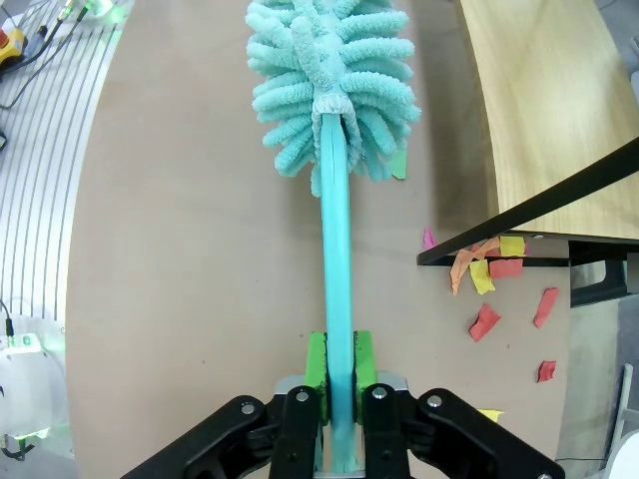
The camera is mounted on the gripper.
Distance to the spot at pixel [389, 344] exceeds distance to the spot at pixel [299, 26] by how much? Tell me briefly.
Depth difference is 22.2 cm.
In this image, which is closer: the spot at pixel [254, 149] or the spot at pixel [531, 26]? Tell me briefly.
I'd say the spot at pixel [531, 26].
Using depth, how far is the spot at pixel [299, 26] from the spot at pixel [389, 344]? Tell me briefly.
I'd say 29.2 cm.
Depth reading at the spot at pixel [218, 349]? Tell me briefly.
Roughly 35.3 cm.
